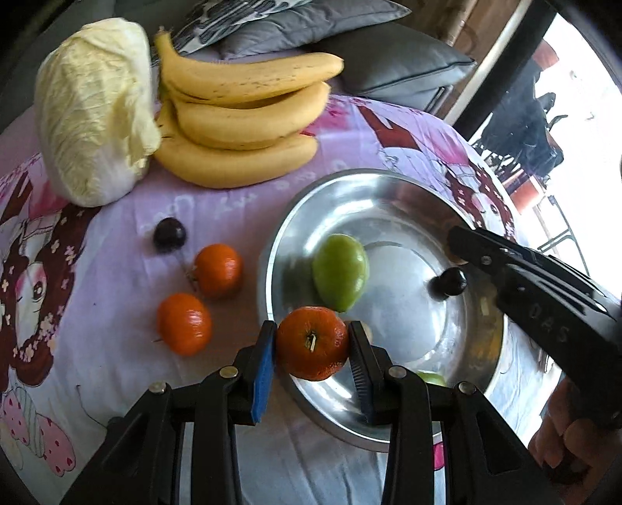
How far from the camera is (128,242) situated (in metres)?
0.156

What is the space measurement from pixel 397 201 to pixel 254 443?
24.2cm

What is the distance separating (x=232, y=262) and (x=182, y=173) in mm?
102

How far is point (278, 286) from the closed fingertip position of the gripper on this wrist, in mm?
38

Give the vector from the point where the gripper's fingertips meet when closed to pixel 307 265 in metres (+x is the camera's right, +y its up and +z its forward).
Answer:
(-0.002, 0.036, 0.052)

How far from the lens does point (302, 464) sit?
0.122 metres

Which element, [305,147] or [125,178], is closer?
[125,178]

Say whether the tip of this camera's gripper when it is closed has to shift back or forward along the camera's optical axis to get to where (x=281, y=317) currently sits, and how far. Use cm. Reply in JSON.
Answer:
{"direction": "forward", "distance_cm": 1.9}

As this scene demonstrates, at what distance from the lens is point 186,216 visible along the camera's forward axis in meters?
0.178

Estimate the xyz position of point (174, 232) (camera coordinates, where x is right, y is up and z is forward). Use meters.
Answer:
(-0.101, 0.026, 0.157)

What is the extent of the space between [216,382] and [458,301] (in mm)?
229

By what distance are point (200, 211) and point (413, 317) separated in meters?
0.205

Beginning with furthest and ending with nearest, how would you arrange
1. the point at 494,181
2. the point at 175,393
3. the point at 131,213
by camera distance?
the point at 494,181 → the point at 131,213 → the point at 175,393

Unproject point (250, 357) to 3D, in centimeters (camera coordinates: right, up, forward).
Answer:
(-2.4, -3.7, 8.9)

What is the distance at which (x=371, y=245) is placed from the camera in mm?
210

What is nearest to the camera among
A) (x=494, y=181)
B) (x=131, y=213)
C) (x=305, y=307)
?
(x=305, y=307)

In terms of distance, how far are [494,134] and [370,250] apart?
114.1 centimetres

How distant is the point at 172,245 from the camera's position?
0.157 meters

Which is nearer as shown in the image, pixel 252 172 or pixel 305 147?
pixel 252 172

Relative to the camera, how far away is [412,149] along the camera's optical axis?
301 millimetres

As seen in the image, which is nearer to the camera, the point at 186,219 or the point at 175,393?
the point at 175,393

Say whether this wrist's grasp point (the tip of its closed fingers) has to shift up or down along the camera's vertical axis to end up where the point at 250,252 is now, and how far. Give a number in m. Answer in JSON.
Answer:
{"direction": "up", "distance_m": 0.046}

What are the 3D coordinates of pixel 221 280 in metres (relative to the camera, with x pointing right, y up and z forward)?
(-0.056, -0.008, 0.143)

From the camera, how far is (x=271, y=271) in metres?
0.146

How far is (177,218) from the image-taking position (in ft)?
0.575

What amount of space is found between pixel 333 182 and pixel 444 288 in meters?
0.141

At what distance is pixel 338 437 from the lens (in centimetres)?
11.3
